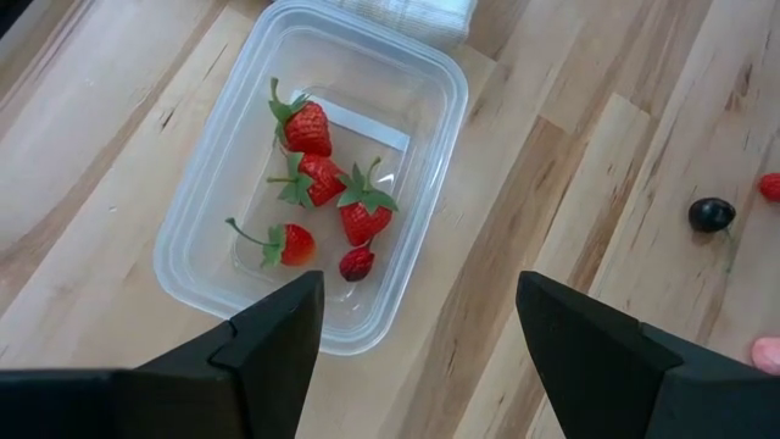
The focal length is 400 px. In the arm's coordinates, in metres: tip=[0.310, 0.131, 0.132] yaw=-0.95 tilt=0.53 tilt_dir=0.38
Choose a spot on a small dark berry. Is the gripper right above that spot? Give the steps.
Small dark berry: pixel (355, 264)
Spot straight below the gripper: (388, 290)
Offset right in the picture ≈ -0.015 m
Offset up in the picture ≈ 0.015 m
Picture right, in the arm's axes = (cos(yaw), sin(yaw)) = (cos(-0.95), sin(-0.95)) = (0.582, -0.813)
Picture up, in the arm's axes = (-sin(yaw), cos(yaw)) = (0.813, 0.582)
Move = offset right * picture right + offset up * picture up = -0.015 * (0.582, -0.813) + 0.015 * (0.813, 0.582) = (0.003, 0.021) m
New position = tip + move = (0.310, 0.131) + (0.003, 0.021) = (0.313, 0.152) m
Length of the move = sqrt(0.003^2 + 0.021^2) = 0.021 m
Lined up (within 0.02 m)? 0.021 >= 0.02, so no
